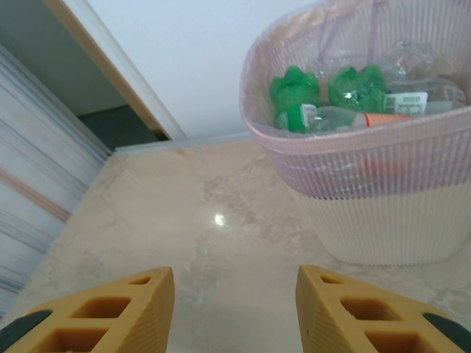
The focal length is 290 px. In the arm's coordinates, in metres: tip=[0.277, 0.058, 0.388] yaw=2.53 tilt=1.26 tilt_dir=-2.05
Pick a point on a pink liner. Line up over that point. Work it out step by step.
Pink liner: at (397, 163)
Spot straight below the gripper: below the picture
Offset right in the picture: about 0.092 m
Offset up in the picture: about 0.128 m
Picture right, in the arm's axes = (cos(yaw), sin(yaw)) = (cos(2.53), sin(2.53)) = (-0.819, 0.574)
Picture up, in the arm's axes = (-sin(yaw), cos(yaw)) = (-0.574, -0.819)
Move = offset right * picture right + offset up * picture up = 0.092 * (-0.819, 0.574) + 0.128 * (-0.574, -0.819) = (-0.149, -0.052) m
Goal = tip + move = (0.277, 0.058) + (-0.149, -0.052) = (0.128, 0.006) m
Length of the move = sqrt((-0.149)^2 + (-0.052)^2) = 0.158 m
Already lined up (within 0.02 m)? 0.158 >= 0.02, so no
